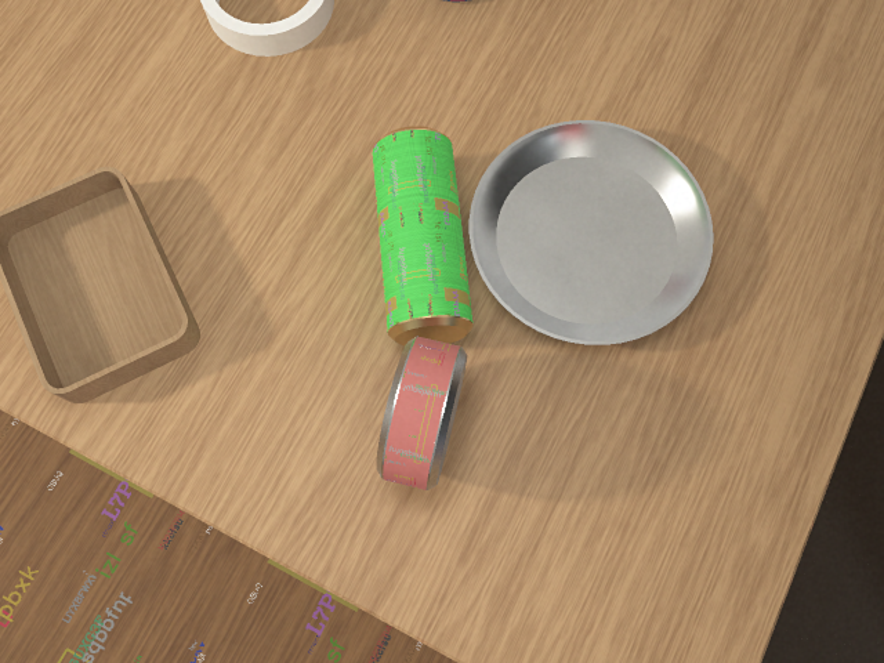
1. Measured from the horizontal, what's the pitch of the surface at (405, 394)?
1 deg
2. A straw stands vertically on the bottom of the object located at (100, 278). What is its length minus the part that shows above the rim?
25 millimetres
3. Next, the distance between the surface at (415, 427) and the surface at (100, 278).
252 millimetres
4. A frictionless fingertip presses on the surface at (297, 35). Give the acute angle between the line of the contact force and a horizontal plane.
1 deg
